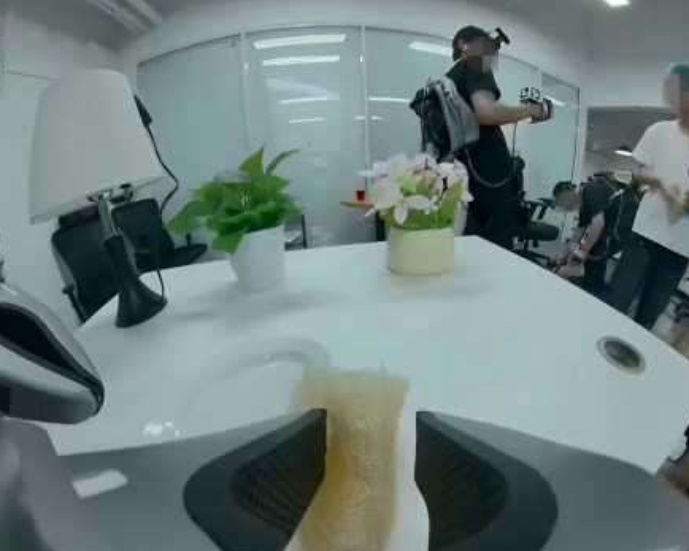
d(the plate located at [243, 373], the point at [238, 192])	9.6 inches
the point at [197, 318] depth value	12.5 inches
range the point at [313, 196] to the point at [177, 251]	52.6 inches
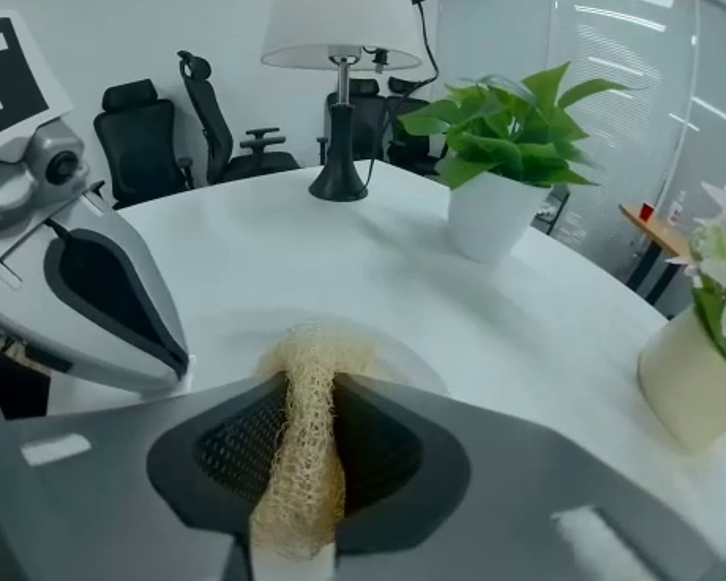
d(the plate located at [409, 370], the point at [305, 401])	2.7 inches
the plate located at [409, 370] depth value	5.6 inches
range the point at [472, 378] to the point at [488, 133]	7.5 inches
